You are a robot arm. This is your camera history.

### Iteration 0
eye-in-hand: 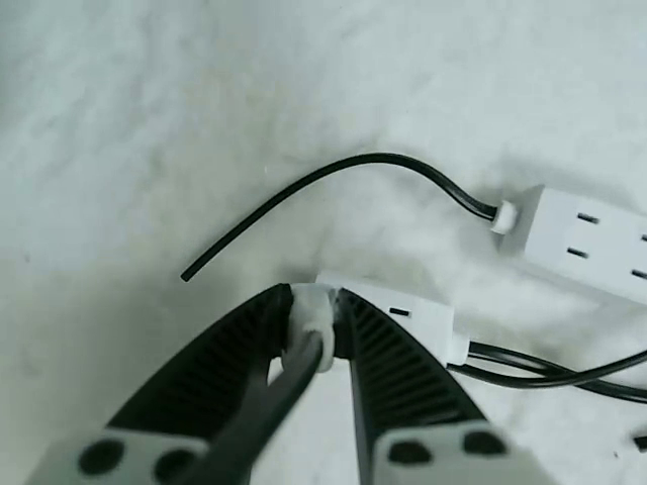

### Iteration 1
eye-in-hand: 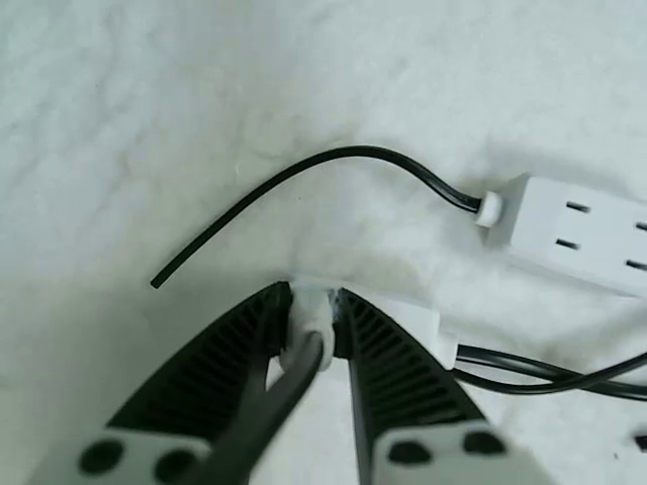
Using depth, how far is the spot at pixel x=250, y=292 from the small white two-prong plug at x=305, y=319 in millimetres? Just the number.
48

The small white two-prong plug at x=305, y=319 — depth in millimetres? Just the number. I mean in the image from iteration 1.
122

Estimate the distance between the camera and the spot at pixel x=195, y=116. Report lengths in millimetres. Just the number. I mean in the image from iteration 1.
172

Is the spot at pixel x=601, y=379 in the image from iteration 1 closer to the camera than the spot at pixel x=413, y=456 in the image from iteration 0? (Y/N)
N

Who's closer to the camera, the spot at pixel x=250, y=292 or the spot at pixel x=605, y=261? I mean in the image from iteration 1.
spot at pixel x=605, y=261

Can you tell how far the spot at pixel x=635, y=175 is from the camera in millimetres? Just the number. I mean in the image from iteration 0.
173

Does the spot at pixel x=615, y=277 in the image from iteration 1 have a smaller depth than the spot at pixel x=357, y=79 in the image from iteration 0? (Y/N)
Y

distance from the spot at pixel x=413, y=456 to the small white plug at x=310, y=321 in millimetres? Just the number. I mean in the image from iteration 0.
53

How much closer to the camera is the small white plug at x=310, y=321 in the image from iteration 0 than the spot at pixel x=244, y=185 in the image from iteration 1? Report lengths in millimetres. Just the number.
48

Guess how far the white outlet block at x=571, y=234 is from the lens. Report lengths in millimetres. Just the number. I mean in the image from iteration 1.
138

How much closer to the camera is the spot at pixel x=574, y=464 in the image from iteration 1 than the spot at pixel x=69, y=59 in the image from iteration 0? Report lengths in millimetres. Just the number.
35

